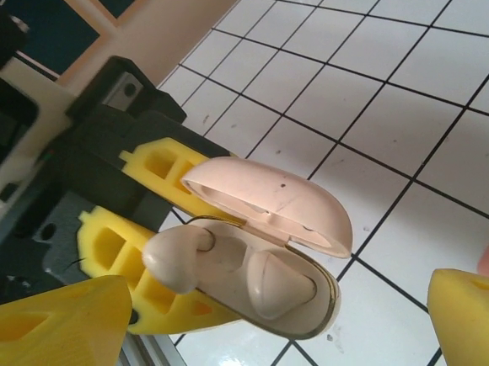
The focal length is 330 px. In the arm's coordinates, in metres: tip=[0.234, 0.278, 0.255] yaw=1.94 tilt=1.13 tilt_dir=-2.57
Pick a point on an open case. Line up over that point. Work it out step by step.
Open case: pixel (291, 303)
Where the gripper would land: (276, 290)
Offset right in the image: about 0.005 m
Offset up in the image: about -0.005 m
Image right, in the arm's axes = (cos(yaw), sin(yaw)) = (cos(1.94), sin(1.94)) = (-0.361, 0.933)
Image up, in the arm's axes = (-sin(yaw), cos(yaw)) = (-0.933, -0.361)
Move = offset right * image right + offset up * image up = 0.005 * (-0.361, 0.933) + (-0.005) * (-0.933, -0.361) = (0.003, 0.006) m
Goal = tip + move = (0.234, 0.278) + (0.003, 0.006) = (0.237, 0.284) m
Length of the move = sqrt(0.003^2 + 0.006^2) = 0.007 m
Lined up already (within 0.02 m)? 0.007 < 0.02, so yes
